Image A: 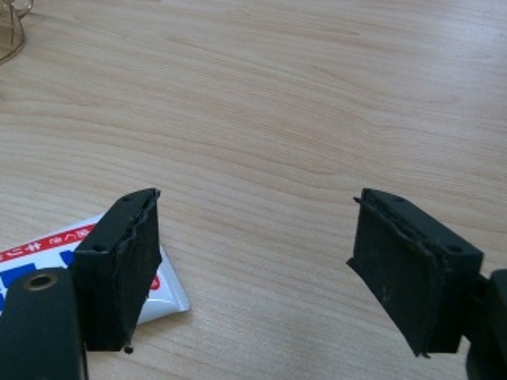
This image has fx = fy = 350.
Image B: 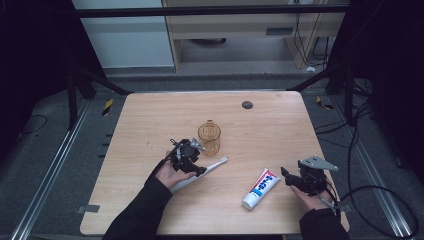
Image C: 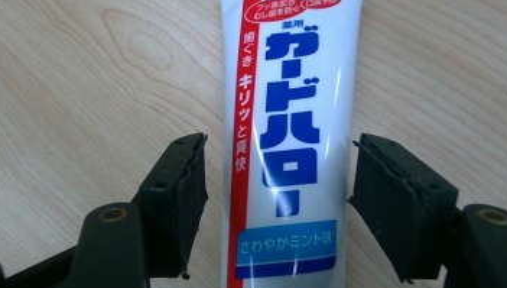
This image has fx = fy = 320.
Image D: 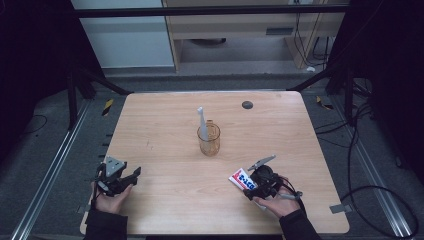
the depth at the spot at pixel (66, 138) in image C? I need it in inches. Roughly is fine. ~6 inches
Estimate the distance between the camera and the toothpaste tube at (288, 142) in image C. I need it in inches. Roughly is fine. ~4 inches
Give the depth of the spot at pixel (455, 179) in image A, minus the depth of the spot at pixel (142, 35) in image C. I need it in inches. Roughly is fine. 2 inches
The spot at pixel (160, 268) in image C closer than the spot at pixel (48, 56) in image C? yes
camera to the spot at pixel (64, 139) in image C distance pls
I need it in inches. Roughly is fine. ~6 inches
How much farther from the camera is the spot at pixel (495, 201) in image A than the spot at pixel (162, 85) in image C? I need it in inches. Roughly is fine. 2 inches
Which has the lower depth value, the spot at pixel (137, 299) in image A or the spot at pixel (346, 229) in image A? the spot at pixel (137, 299) in image A
